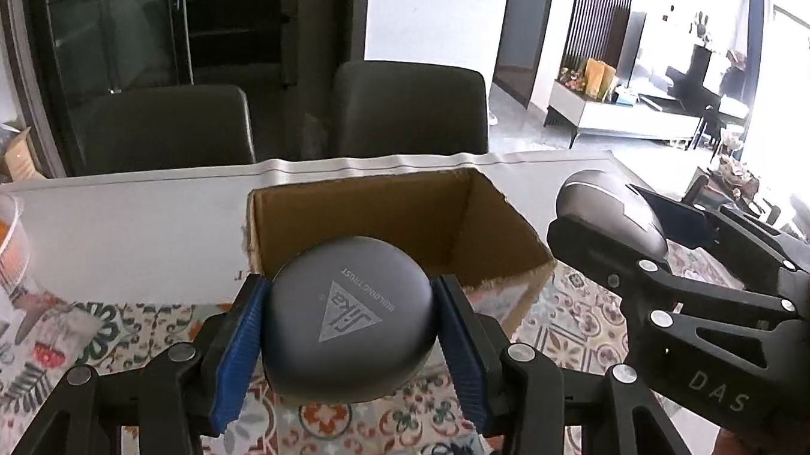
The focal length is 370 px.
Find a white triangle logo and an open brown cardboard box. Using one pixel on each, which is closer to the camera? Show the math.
White triangle logo: at (348, 324), depth: about 10.0 cm
Open brown cardboard box: at (390, 225), depth: about 38.2 cm
Comparison: 10.0 < 38.2
Closer: white triangle logo
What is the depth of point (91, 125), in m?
0.609
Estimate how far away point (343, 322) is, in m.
0.100
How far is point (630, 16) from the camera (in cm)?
212.0
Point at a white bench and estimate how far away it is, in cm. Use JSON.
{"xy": [126, 237], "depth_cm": 47.0}
